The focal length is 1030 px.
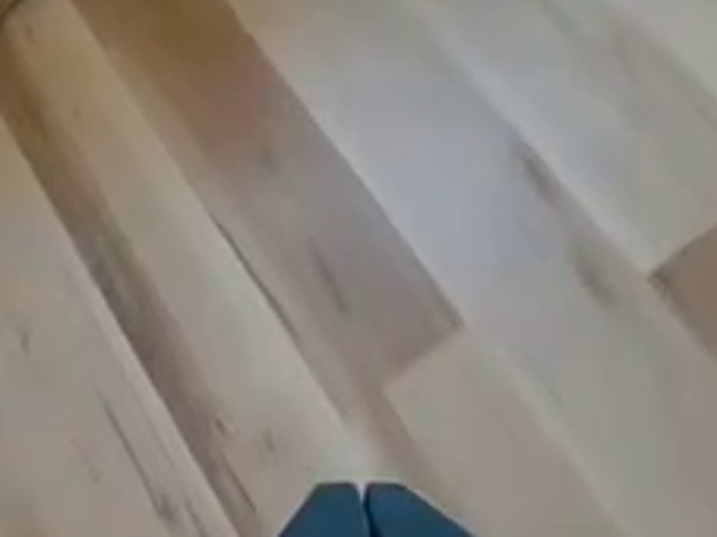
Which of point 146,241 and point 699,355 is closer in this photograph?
point 699,355

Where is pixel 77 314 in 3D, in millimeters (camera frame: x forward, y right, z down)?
(330, -93, 15)

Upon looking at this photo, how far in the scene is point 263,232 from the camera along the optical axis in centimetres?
31.7

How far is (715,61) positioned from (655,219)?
0.152 feet

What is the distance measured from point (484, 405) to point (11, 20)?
0.756 ft

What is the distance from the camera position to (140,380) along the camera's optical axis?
31.6 cm

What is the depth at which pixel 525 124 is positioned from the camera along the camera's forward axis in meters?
0.301

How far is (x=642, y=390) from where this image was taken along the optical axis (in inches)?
10.55

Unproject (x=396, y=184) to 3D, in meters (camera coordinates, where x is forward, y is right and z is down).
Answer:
(0.308, 0.010, -0.024)

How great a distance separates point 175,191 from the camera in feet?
1.091

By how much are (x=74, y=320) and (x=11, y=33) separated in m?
0.119

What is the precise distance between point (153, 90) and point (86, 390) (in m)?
0.104

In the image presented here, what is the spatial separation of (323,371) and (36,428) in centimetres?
10.0

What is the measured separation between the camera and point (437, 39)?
0.318m

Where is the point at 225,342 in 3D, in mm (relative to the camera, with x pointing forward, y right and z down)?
(310, -41, 23)

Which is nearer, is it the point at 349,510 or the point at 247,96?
the point at 349,510

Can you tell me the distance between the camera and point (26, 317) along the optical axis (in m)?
0.336

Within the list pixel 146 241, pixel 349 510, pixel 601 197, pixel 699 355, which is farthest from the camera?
pixel 146 241

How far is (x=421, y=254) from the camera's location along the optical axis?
29.9 cm

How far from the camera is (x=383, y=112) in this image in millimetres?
316

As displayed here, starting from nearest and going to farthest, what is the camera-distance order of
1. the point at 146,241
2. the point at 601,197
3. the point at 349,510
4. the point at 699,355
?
the point at 349,510, the point at 699,355, the point at 601,197, the point at 146,241

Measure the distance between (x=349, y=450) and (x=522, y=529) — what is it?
0.173 feet
